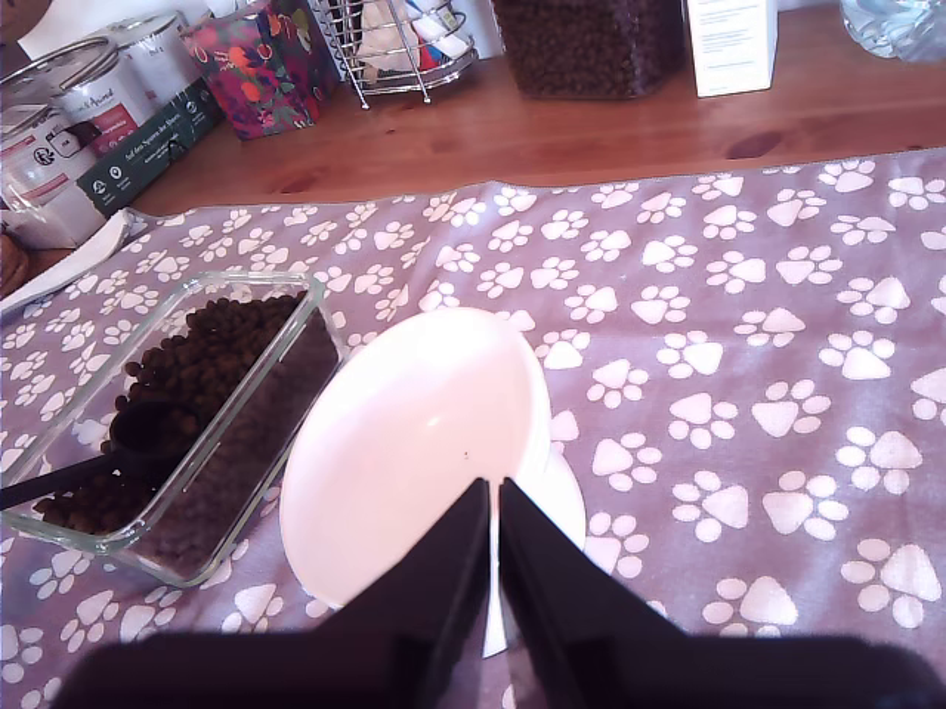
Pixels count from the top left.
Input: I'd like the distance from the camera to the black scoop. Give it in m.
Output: 0.36
